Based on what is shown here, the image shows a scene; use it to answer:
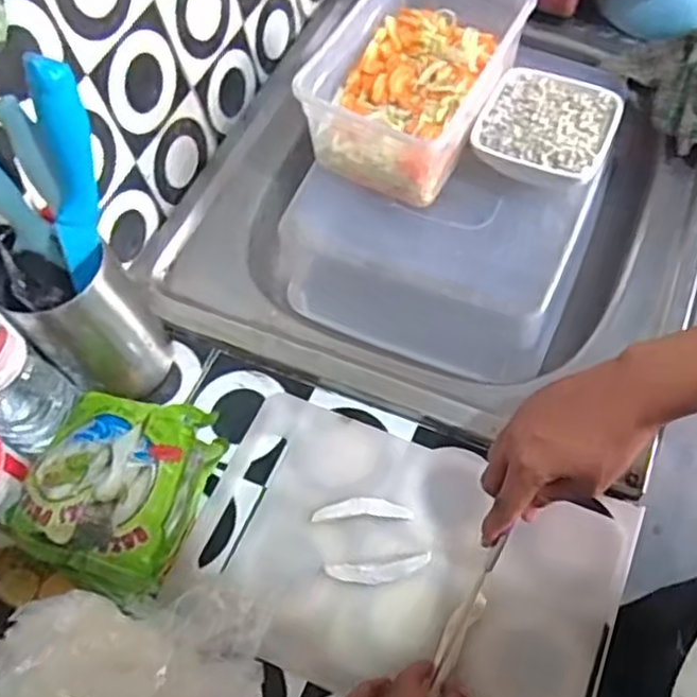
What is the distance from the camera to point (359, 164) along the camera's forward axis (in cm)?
66.7

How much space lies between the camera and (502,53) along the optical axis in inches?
26.87

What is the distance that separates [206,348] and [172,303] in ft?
0.171

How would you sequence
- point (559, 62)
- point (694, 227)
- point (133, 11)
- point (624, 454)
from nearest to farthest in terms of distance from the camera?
point (624, 454), point (133, 11), point (694, 227), point (559, 62)

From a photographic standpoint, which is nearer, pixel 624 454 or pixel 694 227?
pixel 624 454

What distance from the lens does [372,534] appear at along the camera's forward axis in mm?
580

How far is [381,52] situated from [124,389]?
401 millimetres

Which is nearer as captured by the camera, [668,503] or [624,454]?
[624,454]

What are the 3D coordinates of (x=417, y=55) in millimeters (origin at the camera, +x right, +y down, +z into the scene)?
(70, -292, 706)

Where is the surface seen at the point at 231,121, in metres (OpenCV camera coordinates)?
(-0.123, -0.246, 0.791)

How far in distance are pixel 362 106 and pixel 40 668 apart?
52.6cm

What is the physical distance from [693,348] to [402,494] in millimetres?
267

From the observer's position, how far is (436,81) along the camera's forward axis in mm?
685

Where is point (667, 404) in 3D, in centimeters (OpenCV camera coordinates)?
(19.6, 3.5, 42.2)

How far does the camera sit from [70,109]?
452 mm

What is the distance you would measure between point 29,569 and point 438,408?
1.143 ft

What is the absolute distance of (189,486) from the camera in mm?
590

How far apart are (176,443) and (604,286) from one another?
1.502ft

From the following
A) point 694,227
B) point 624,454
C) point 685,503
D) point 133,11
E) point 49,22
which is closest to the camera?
point 624,454

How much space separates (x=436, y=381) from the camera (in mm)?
633

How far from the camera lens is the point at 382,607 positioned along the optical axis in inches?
21.77

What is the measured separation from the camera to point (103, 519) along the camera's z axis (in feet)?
1.905
